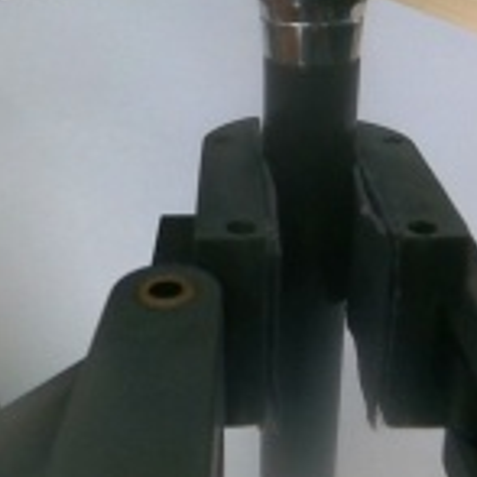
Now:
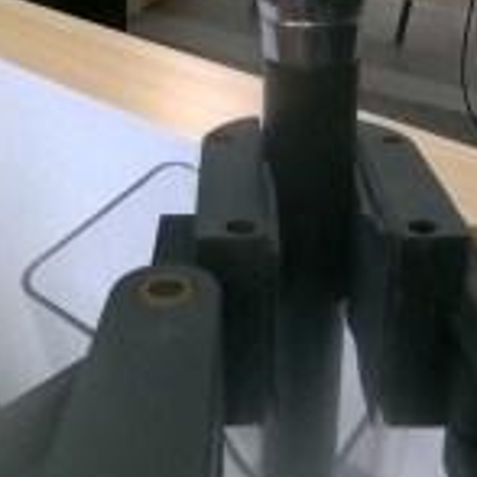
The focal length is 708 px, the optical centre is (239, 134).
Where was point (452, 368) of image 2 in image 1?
on the gripper
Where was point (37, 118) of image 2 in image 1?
[416, 39]
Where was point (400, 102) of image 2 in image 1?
out of view
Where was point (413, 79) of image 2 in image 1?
out of view
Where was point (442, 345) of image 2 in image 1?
on the gripper
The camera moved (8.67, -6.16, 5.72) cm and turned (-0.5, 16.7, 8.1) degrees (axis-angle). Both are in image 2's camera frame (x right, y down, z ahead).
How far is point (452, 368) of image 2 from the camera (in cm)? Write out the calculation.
In image 1: it moves with the camera, so can't triangulate
Estimated depth: about 7.4 cm
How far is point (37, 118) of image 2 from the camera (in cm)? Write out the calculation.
In image 1: (416, 39)
Lens distortion: small
With the camera's turn undone = (416, 39) rotated by (0.5, -16.7, -8.1) degrees = (192, 26)
Shift in x = 192 - 37 = 155 px
Pixels from centre = 192 - 239 = -47 px
Depth = (focal length * move right - pixels from centre * move ahead) / shift = (708 * 8.67 - (-47) * 5.72) / 155 = (6138.36 - (-268.84)) / 155 = 6407.2 / 155 = 41.3 cm
